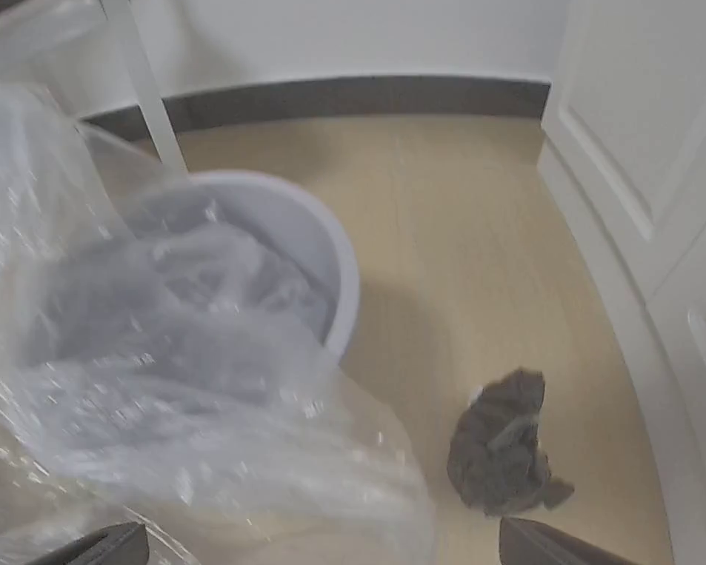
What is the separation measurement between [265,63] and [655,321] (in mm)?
809

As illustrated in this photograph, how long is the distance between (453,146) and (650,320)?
0.503 m

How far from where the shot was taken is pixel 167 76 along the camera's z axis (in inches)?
29.27

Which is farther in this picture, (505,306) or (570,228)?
(570,228)

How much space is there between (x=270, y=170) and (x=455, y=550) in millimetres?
670

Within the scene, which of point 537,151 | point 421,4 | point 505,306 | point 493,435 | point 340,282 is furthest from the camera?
point 537,151

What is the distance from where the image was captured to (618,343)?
45.5 centimetres

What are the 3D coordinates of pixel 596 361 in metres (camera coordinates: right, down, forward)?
(0.313, 0.092, 0.439)

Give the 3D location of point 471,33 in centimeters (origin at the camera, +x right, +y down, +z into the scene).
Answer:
(24.4, -50.7, 70.5)

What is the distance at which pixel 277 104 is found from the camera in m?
0.812

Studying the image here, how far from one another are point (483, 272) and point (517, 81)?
20.42 inches

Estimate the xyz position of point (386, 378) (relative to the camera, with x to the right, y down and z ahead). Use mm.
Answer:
(39, 109, 431)

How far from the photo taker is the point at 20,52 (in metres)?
0.259

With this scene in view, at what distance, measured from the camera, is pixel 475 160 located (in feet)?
2.378

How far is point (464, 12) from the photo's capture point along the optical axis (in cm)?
67.3

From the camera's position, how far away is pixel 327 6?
2.184 ft

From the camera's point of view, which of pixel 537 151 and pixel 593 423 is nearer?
pixel 593 423

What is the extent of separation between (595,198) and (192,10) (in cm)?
78.6

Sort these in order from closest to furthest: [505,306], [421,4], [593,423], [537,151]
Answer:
[593,423] < [505,306] < [421,4] < [537,151]

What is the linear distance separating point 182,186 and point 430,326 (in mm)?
330

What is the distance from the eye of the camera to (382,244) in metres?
0.575

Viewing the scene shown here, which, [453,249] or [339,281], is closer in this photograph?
[339,281]

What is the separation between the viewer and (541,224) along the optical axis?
1.983 ft
